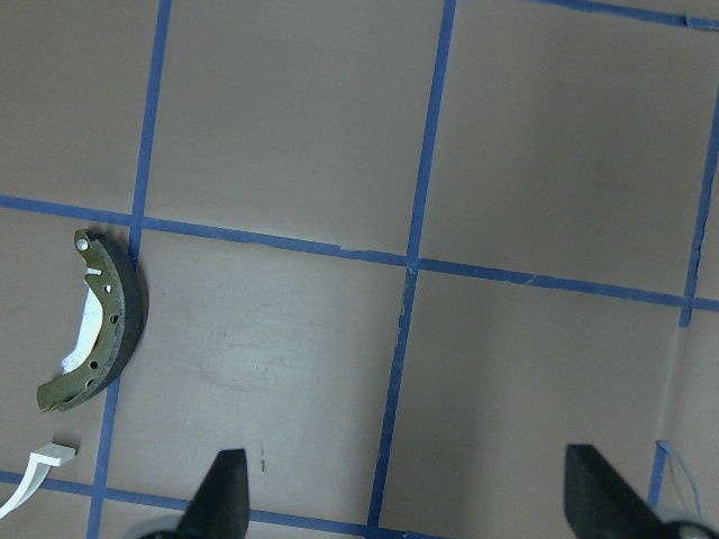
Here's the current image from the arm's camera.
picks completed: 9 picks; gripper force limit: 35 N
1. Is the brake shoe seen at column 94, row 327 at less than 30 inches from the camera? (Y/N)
Y.
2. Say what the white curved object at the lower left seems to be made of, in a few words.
Probably plastic or painted metal
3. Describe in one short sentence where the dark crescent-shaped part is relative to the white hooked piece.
The dark crescent-shaped part is above the white hooked piece in the picture.
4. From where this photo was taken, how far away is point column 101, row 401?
Approximately 17.8 inches.
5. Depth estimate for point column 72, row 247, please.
Approximately 17.7 inches.
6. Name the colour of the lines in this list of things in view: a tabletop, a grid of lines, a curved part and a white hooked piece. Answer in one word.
Blue
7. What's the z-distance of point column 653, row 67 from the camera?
Approximately 17.6 inches.
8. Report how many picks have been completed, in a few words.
9 picks
